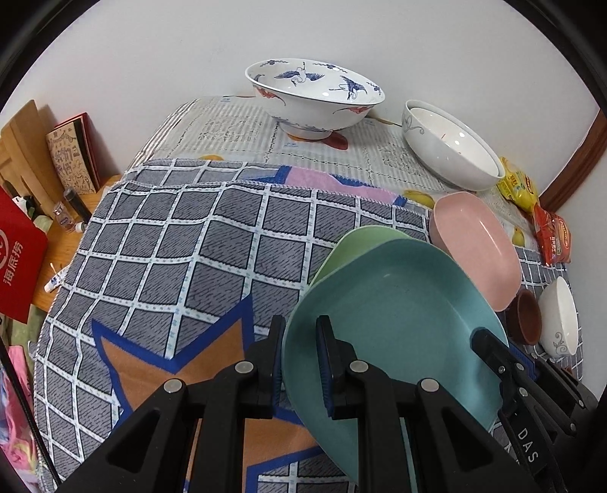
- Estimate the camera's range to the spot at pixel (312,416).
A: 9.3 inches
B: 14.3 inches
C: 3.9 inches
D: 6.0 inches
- C: 3.9 inches
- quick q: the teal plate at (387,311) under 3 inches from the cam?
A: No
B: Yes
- A: No
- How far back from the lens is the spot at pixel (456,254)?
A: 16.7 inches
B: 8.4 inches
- B: 8.4 inches
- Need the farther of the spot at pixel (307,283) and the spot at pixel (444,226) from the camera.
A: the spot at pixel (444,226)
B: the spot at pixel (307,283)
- A: the spot at pixel (444,226)
